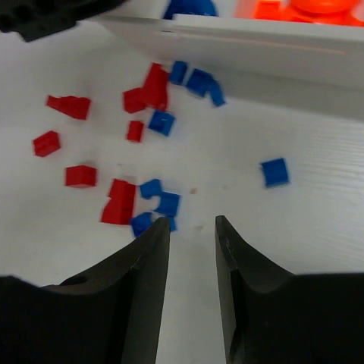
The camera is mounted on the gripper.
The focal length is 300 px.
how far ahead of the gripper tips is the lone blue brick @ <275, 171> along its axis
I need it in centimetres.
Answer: 4.9 centimetres
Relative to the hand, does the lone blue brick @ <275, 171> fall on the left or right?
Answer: right
